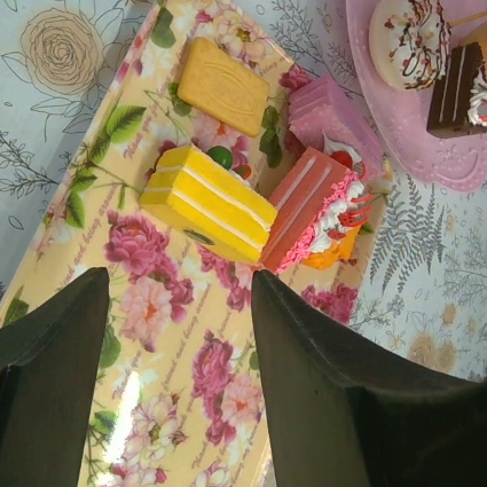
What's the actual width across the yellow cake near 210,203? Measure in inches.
1.4 inches
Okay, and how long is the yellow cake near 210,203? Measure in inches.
2.7 inches
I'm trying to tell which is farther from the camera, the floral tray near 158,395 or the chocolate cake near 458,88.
the chocolate cake
